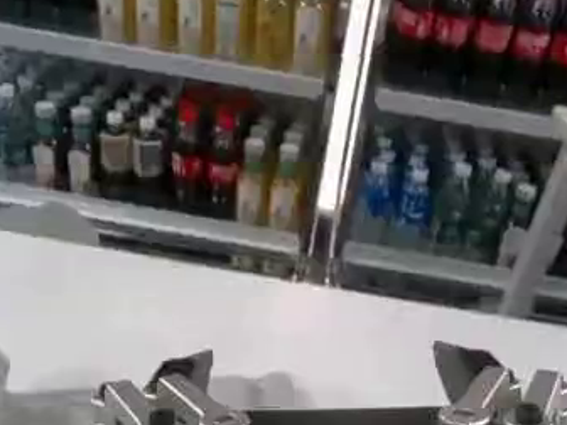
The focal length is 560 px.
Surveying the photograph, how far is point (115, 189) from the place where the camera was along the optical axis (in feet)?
3.966

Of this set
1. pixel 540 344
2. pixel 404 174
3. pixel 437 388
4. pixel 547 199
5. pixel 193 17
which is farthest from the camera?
pixel 404 174

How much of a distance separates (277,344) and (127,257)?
122 mm

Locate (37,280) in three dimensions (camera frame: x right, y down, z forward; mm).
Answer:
(-146, 41, 338)

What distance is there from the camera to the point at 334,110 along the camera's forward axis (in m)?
0.987

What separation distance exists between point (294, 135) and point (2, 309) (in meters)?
0.911

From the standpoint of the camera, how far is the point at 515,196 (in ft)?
3.585

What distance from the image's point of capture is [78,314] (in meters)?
0.317

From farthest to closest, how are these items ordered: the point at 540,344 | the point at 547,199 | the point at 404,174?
the point at 404,174, the point at 547,199, the point at 540,344

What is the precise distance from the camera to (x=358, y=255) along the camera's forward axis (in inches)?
44.96

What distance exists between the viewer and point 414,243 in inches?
45.83

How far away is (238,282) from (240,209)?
828 millimetres

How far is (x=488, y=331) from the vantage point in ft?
1.140

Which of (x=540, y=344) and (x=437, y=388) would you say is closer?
(x=437, y=388)

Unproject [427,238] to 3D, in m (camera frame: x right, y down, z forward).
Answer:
(0.304, 0.056, 1.160)

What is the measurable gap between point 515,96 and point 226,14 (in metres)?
0.550

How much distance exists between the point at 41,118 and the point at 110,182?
7.16 inches

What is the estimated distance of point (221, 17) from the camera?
103.2 cm

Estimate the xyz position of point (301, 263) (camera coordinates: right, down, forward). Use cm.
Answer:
(3.9, 11.0, 118.2)

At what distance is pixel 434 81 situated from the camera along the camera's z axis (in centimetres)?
104.2

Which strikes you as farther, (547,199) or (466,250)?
(466,250)

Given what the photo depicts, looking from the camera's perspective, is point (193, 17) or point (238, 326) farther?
point (193, 17)

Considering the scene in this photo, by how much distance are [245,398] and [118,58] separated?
91.9cm
